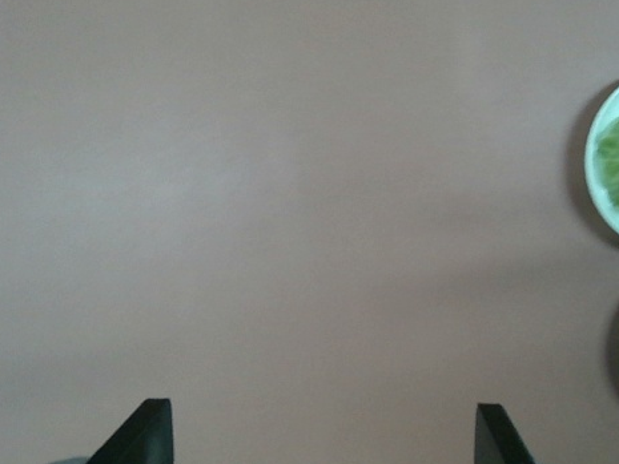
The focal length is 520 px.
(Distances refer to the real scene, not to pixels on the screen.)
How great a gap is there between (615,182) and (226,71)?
1.425ft

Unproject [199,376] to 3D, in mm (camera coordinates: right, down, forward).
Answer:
(-122, 161, 586)

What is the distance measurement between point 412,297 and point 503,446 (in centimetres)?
44.7

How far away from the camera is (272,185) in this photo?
56.4cm

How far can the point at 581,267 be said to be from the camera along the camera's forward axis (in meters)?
0.55

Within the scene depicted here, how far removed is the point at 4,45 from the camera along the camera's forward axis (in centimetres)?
57.5

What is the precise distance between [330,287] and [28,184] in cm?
34.6

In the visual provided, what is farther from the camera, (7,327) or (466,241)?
(7,327)

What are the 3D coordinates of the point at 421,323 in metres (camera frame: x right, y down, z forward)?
(0.124, 0.102, 0.563)

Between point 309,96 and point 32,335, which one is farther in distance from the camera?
point 32,335

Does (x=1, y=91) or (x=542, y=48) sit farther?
(x=1, y=91)

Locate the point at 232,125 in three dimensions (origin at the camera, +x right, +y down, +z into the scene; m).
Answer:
(-0.082, -0.114, 0.562)

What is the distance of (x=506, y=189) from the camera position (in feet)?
1.79

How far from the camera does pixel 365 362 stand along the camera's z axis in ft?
1.87

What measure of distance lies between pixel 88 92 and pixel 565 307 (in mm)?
570

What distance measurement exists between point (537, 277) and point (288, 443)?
33.5 centimetres

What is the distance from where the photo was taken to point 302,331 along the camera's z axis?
0.57 m

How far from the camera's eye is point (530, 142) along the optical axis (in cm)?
54.0

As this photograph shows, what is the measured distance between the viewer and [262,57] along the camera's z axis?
0.56 metres

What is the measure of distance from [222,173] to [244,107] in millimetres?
75

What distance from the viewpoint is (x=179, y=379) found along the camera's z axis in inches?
23.14
